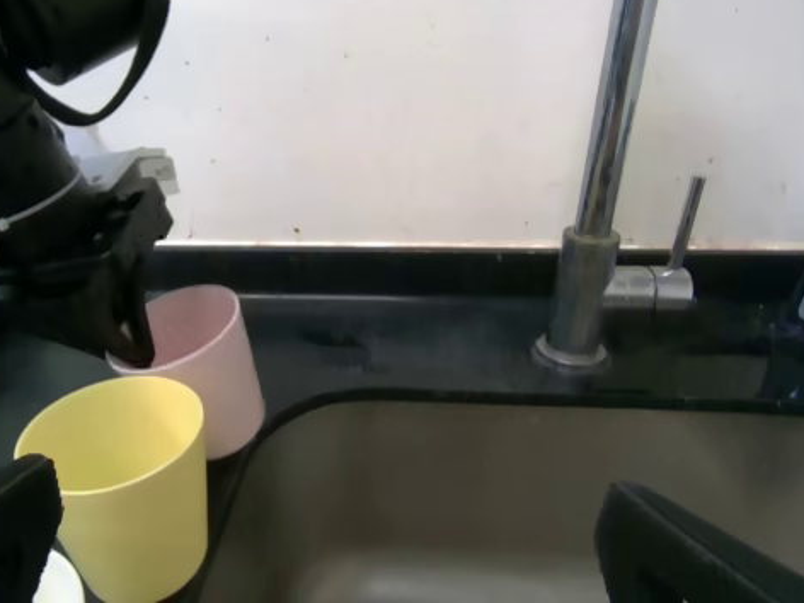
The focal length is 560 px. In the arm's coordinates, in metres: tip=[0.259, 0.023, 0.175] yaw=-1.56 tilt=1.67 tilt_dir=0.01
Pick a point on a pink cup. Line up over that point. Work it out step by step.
Pink cup: at (196, 319)
Spot straight below the gripper: below the picture
Error right in the picture ≈ -0.104 m
Error up in the picture ≈ 0.212 m
Picture right, in the arm's axes = (cos(yaw), sin(yaw)) = (cos(-1.56), sin(-1.56)) = (0.011, -1.000)
Picture up, in the arm's axes = (-sin(yaw), cos(yaw)) = (1.000, 0.011)
Move = error right * picture right + error up * picture up = -0.104 * (0.011, -1.000) + 0.212 * (1.000, 0.011) = (0.211, 0.106) m
New position = tip + move = (0.259, 0.023) + (0.211, 0.106) = (0.470, 0.129) m
Length of the move = sqrt(0.211^2 + 0.106^2) = 0.236 m
Already lined up (within 0.02 m)? 0.236 >= 0.02, so no
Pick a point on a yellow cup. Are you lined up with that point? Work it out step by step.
Yellow cup: at (116, 433)
Spot straight below the gripper: below the picture
Error right in the picture ≈ -0.126 m
Error up in the picture ≈ 0.132 m
Picture right, in the arm's axes = (cos(yaw), sin(yaw)) = (cos(-1.56), sin(-1.56)) = (0.011, -1.000)
Picture up, in the arm's axes = (-sin(yaw), cos(yaw)) = (1.000, 0.011)
Move = error right * picture right + error up * picture up = -0.126 * (0.011, -1.000) + 0.132 * (1.000, 0.011) = (0.131, 0.127) m
New position = tip + move = (0.259, 0.023) + (0.131, 0.127) = (0.390, 0.150) m
Length of the move = sqrt(0.131^2 + 0.127^2) = 0.182 m
Lined up (within 0.02 m)? 0.182 >= 0.02, so no
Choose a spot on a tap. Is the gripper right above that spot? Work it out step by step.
Tap: at (597, 287)
Spot straight below the gripper: below the picture
Error right in the picture ≈ 0.163 m
Error up in the picture ≈ 0.299 m
Picture right, in the arm's axes = (cos(yaw), sin(yaw)) = (cos(-1.56), sin(-1.56)) = (0.011, -1.000)
Picture up, in the arm's axes = (-sin(yaw), cos(yaw)) = (1.000, 0.011)
Move = error right * picture right + error up * picture up = 0.163 * (0.011, -1.000) + 0.299 * (1.000, 0.011) = (0.301, -0.160) m
New position = tip + move = (0.259, 0.023) + (0.301, -0.160) = (0.560, -0.137) m
Length of the move = sqrt(0.301^2 + (-0.160)^2) = 0.341 m
Lined up (within 0.02 m)? 0.341 >= 0.02, so no
